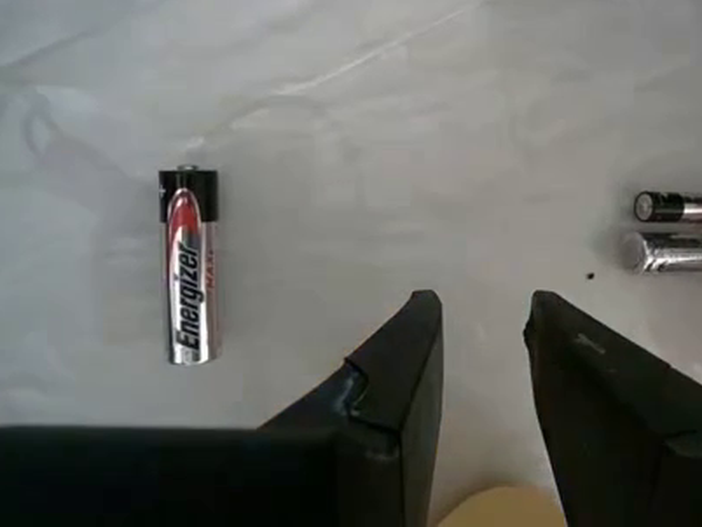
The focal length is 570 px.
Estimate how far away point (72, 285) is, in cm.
14.9
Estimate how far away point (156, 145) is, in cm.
15.1
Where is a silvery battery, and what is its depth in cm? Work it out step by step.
Pixel: (192, 264)
Edge pixels: (187, 168), (189, 365)
Apparent size = √((189 - 187)² + (365 - 168)²) = 197 px
Real size ≈ 5.2 cm
Depth = focal length · real size / apparent size = 570 · 5.2 / 197 = 15.0 cm
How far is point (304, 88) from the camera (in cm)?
16.0
